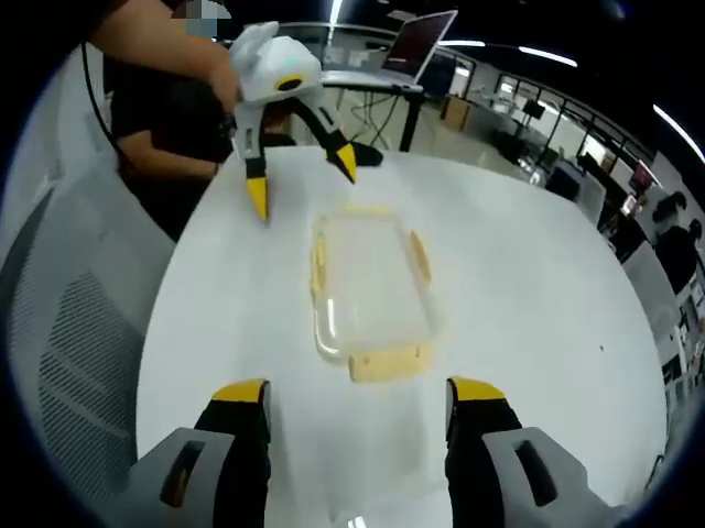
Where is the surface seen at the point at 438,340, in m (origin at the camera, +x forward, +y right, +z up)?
(0.193, 0.074, -0.062)

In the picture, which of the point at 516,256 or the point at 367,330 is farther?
the point at 516,256

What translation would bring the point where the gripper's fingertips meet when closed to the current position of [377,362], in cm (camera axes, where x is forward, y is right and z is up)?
(4.3, 0.5, -1.6)

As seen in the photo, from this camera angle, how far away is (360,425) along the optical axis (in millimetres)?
141

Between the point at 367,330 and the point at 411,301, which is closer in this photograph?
the point at 367,330

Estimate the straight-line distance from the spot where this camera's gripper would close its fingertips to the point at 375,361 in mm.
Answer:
46

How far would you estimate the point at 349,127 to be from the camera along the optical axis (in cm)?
77.1

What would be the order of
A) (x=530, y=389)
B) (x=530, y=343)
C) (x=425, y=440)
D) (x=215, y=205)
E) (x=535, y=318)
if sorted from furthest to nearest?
(x=215, y=205), (x=535, y=318), (x=530, y=343), (x=530, y=389), (x=425, y=440)

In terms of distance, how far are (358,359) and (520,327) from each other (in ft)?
0.619

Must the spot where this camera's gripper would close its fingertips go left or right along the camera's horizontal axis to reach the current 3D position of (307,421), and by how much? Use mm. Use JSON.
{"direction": "left", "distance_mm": 46}

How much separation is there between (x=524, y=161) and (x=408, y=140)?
4193 millimetres

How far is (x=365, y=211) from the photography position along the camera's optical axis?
0.972 feet

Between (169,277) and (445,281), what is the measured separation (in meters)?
0.301

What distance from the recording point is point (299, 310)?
0.639ft

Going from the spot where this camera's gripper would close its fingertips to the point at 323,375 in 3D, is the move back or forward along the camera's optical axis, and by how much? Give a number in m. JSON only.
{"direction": "forward", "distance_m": 0.035}

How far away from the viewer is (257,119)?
0.621 ft

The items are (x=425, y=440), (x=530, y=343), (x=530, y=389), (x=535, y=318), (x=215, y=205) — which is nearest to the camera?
(x=425, y=440)

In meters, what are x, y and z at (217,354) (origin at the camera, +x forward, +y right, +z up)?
(0.157, -0.112, -0.068)

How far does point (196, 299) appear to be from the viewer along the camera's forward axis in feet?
0.601

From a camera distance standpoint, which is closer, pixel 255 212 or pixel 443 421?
pixel 443 421

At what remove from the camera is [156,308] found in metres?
0.167

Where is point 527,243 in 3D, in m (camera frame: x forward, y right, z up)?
(0.321, 0.293, 0.047)

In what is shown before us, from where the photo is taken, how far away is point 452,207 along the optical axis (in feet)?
1.120

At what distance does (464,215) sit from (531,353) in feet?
0.754

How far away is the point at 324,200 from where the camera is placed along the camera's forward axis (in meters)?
0.300

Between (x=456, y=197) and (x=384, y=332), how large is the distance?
0.293 meters

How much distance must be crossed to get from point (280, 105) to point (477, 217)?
1.077 ft
